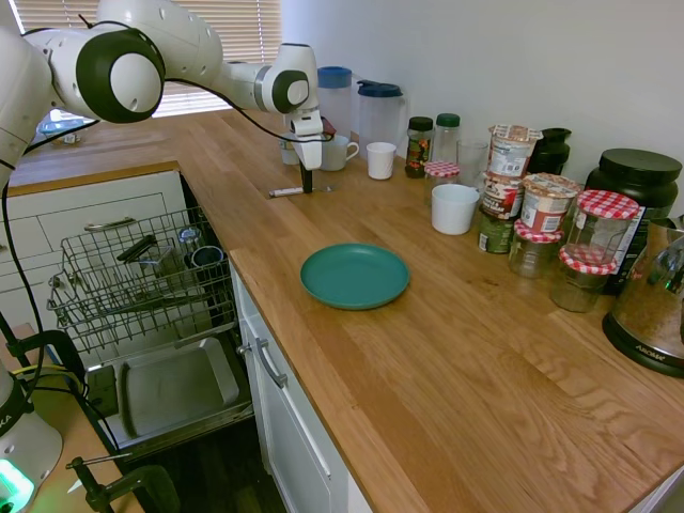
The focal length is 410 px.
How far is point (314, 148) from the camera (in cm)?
92.6
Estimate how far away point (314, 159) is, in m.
0.938
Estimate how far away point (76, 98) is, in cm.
49.9
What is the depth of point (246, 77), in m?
0.842
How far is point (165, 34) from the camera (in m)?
0.568
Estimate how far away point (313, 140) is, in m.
0.922
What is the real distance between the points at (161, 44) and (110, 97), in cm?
14.0
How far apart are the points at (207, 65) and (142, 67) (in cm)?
16.9
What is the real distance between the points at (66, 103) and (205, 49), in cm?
21.6
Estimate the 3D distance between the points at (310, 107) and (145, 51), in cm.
46.6
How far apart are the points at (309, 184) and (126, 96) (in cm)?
59.8
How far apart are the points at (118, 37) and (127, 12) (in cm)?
8.0
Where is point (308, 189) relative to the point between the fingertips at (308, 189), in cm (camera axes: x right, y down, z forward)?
0.1, 0.2, -1.1
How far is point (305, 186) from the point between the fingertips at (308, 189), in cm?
2.2
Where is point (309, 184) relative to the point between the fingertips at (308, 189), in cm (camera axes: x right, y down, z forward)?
0.5, -1.0, -2.2
